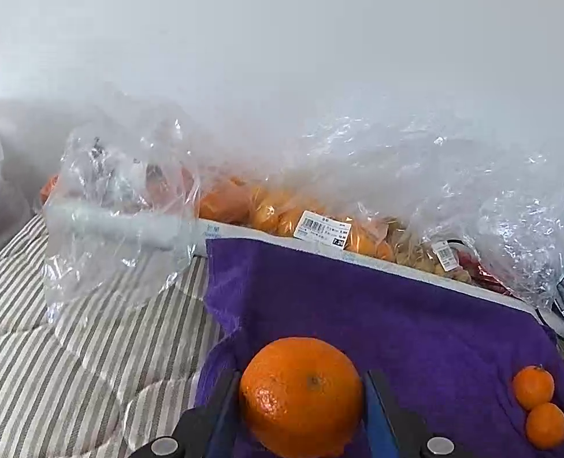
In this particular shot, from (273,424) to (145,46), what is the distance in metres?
0.449

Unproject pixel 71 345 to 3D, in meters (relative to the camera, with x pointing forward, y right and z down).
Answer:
(0.206, -0.148, 0.074)

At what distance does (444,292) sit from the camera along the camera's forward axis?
32.5cm

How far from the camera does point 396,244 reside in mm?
409

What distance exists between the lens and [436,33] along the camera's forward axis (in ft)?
1.277

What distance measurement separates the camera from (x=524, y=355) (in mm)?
299

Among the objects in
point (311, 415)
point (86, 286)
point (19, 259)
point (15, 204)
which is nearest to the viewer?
point (311, 415)

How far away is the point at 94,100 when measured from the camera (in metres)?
0.408

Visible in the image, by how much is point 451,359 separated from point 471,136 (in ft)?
1.048

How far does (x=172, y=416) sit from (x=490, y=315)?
324 millimetres

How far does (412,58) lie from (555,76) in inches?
10.32

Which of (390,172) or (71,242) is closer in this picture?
(71,242)

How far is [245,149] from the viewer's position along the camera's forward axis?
43.8 centimetres

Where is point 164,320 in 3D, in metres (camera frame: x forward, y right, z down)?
(0.251, -0.089, 0.066)

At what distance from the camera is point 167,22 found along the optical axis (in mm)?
375

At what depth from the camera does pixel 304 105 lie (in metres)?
0.426

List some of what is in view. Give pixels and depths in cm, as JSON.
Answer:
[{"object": "striped quilted bedding", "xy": [18, 397], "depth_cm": 15.5}, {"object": "purple towel", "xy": [394, 321], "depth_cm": 30.5}]

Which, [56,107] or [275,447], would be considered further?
[56,107]
